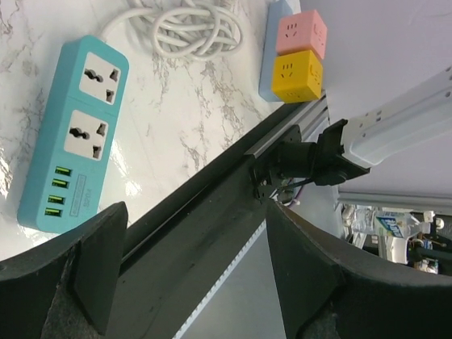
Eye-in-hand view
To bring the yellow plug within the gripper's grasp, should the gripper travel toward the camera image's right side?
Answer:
yes
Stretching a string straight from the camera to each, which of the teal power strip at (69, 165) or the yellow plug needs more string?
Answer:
the yellow plug
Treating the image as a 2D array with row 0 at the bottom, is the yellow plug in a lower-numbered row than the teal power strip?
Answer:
no
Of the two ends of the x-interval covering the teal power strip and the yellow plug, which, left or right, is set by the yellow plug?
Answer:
right
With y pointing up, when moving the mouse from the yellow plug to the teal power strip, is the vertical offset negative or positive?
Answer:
negative
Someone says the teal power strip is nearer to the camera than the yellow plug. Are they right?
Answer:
yes
